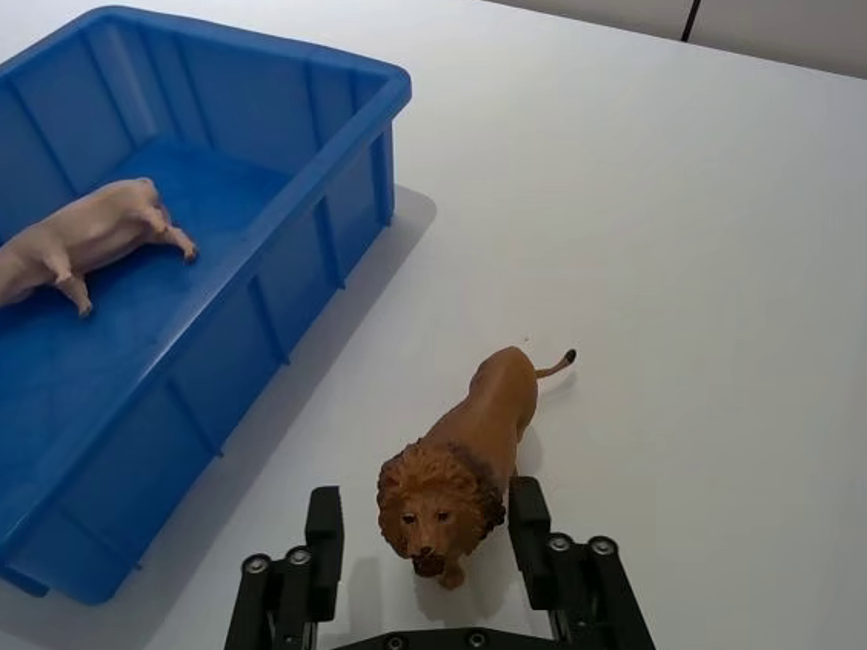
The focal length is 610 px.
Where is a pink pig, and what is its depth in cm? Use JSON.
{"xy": [63, 249], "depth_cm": 26.1}
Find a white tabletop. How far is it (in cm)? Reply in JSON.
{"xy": [717, 212], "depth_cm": 30.5}
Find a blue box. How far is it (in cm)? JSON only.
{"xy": [266, 53], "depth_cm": 27.5}
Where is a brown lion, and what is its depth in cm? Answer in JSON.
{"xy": [466, 444], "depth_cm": 16.9}
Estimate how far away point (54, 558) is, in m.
0.166
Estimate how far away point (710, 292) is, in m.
0.272
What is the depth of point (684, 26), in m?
0.409
